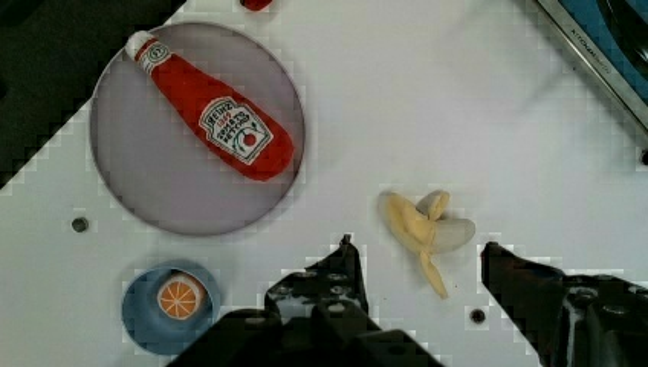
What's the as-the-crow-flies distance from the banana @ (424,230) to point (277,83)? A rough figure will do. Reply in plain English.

roughly 253 millimetres

